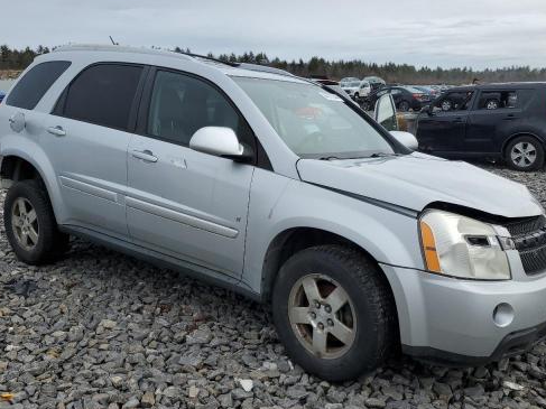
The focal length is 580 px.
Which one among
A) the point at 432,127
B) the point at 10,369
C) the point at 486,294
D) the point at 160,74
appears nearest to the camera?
the point at 486,294

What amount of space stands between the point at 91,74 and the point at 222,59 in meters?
1.05

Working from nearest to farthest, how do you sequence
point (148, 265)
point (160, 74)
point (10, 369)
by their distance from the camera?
point (10, 369), point (160, 74), point (148, 265)

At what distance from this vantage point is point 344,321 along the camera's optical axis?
312cm

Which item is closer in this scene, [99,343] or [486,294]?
[486,294]

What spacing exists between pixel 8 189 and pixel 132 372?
2525 mm

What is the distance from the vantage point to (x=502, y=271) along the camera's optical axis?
284cm

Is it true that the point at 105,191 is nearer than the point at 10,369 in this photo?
No

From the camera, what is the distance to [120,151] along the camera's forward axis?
161 inches

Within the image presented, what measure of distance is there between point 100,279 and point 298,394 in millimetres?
2316

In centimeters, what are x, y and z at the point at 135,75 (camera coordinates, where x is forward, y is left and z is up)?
(426, 100, 94)

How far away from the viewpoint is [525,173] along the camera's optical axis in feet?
36.0

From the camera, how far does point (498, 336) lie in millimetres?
2774

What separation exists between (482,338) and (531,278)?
455 millimetres

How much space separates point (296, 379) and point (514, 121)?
9461mm

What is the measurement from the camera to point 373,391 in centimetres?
316

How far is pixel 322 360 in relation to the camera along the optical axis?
10.4 ft

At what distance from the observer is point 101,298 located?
4.41 meters

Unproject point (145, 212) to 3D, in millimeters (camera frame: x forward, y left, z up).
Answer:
(3936, 860, -53)

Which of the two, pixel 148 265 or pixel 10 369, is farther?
pixel 148 265

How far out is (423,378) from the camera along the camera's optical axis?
3.29 m

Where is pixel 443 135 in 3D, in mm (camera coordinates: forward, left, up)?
(12063, -3554, 1449)

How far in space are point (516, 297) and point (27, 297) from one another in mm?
3457
